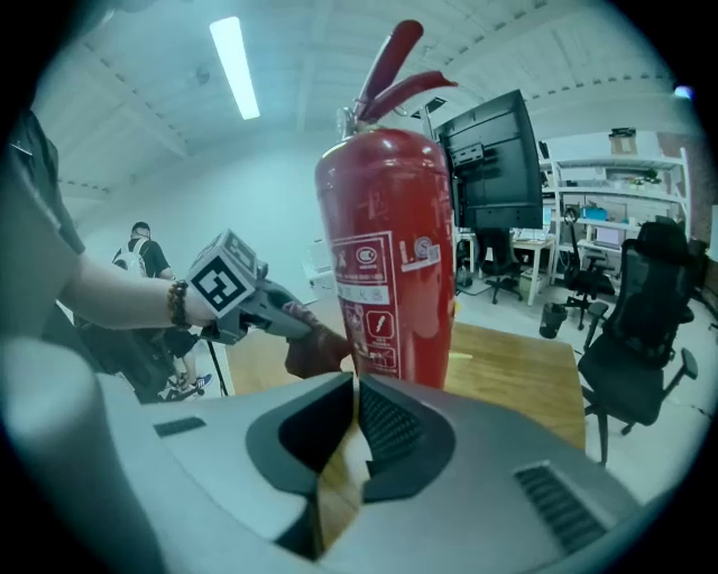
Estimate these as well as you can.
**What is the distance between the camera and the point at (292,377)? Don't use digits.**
Three hundred ninety-five millimetres

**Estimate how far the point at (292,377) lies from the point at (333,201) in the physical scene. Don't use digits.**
Four hundred thirty-eight millimetres

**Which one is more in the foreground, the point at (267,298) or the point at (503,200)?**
The point at (267,298)

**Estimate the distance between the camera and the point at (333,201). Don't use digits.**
One hundred twenty-three millimetres

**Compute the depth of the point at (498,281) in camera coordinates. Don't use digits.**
One thousand eight hundred eighty-two millimetres

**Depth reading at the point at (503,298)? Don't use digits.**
One thousand seven hundred sixty-nine millimetres

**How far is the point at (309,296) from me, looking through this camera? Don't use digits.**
Two thousand five hundred thirty-one millimetres

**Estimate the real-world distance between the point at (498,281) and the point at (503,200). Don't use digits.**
One thousand seven hundred sixty-four millimetres

